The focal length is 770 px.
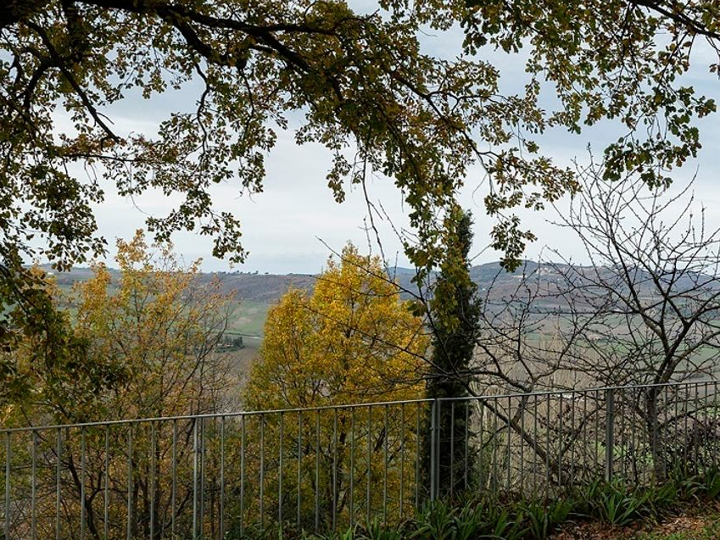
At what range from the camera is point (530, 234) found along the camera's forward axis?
931 cm

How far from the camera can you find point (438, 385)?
11.5 meters

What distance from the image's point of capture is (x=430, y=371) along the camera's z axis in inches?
385

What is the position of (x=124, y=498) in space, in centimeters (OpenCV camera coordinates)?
(-692, 687, 2424)

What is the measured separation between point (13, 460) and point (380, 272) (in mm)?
14338

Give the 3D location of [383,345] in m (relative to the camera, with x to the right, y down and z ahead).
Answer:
(0.34, 0.95, 9.74)

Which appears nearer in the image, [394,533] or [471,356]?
[394,533]

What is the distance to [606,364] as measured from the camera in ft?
33.0

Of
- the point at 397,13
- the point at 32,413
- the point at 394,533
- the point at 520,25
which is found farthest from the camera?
the point at 32,413

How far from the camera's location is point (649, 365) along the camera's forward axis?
9867 millimetres

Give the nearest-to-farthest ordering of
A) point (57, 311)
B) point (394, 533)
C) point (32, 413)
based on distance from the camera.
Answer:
point (394, 533) < point (57, 311) < point (32, 413)

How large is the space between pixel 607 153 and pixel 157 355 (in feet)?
62.5

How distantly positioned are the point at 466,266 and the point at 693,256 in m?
3.09

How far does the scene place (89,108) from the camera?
10309mm

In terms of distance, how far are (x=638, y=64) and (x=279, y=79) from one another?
14.4 feet

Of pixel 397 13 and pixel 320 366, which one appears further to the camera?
pixel 320 366

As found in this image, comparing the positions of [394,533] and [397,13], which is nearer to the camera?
[394,533]

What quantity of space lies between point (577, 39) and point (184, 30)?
14.9 feet

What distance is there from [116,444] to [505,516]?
16.0m

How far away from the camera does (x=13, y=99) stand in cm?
1043

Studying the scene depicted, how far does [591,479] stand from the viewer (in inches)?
326

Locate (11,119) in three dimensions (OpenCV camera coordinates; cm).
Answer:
(-446, -195, 1076)

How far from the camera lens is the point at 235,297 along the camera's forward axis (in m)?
27.0
